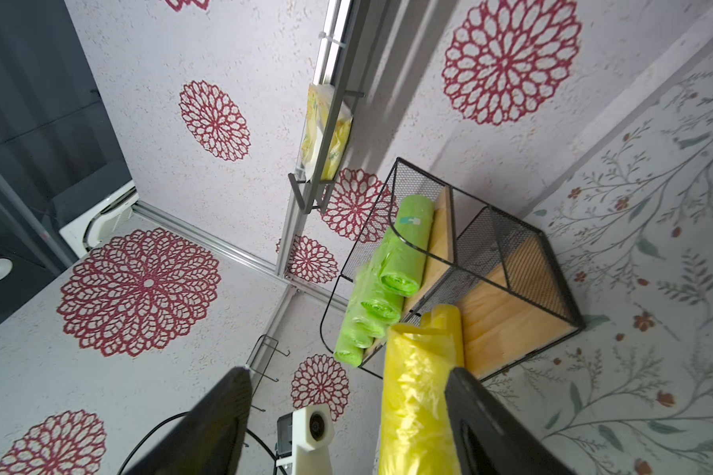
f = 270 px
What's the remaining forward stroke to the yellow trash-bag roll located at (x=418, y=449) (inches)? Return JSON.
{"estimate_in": 1.2}
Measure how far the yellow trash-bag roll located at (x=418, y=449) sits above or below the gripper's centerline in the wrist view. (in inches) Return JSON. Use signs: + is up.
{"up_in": -4.0}
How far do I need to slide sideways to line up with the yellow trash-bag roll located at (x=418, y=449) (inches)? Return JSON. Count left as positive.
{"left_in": -1.7}
